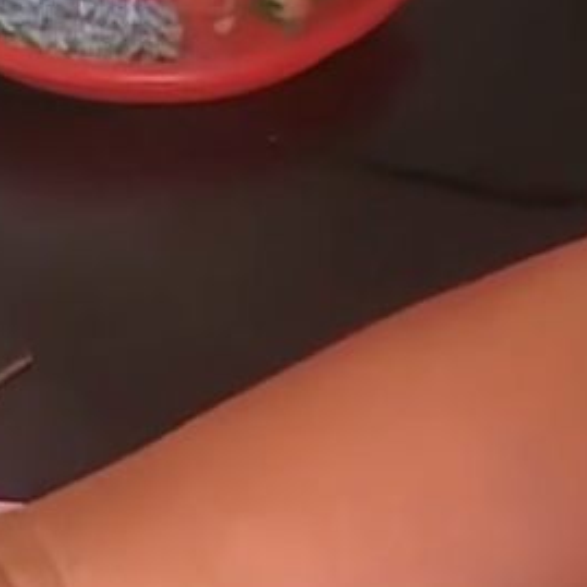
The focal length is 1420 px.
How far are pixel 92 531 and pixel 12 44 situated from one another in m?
0.28

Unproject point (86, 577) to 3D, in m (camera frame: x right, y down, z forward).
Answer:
(-0.041, 0.055, 0.280)

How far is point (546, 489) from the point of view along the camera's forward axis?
0.32m

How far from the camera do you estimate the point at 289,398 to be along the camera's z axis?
0.33m

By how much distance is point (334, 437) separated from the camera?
31.4cm

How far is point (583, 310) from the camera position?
13.29 inches

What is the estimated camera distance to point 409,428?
31.5 centimetres

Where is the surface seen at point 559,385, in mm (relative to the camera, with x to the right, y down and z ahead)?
(58, 20, 322)

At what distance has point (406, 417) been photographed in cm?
31.7

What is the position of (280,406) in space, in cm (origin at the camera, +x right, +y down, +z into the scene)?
(-0.3, 2.5, 32.5)

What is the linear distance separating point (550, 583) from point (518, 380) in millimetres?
46

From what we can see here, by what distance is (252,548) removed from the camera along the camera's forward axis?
29.5 centimetres

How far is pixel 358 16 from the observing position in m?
0.56

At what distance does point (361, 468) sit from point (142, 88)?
25.8 cm

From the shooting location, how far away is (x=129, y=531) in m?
0.29
